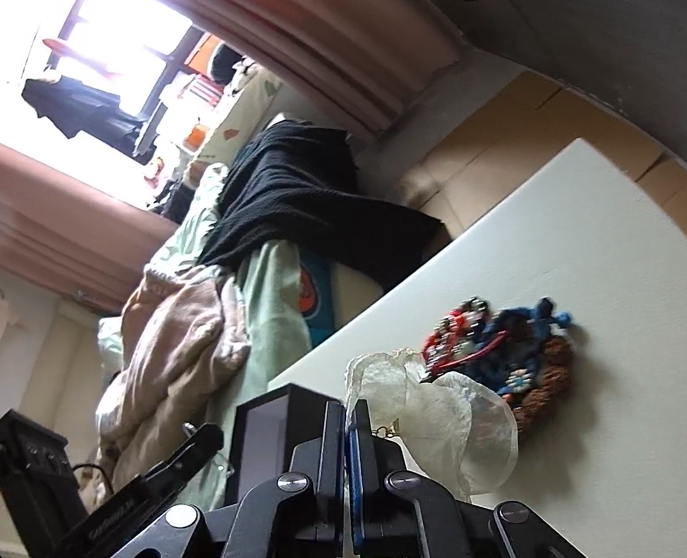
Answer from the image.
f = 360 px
Prompt: Is the separation between the box near x=268, y=432 and the camera under 20 centimetres? True or false?
Response: false

Prompt: The spot at x=429, y=227 is it farther from camera than the spot at x=138, y=508? True or false?
Response: true

Prompt: Can you tell how far the sheer white pouch near x=440, y=421 is from the camera in cm? Digits only.
Response: 12.6

